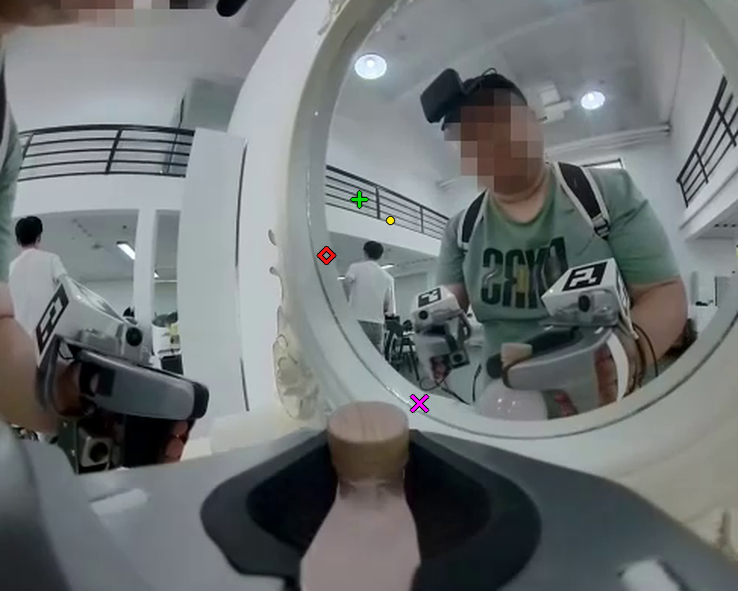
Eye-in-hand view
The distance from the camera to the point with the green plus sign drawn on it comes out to 149.7 inches.
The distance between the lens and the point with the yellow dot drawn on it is 169.4 inches.
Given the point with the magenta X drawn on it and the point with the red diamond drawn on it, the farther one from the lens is the point with the red diamond drawn on it.
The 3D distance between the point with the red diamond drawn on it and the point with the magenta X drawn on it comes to 9.0 inches.
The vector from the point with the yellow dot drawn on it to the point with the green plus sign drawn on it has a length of 30.6 inches.
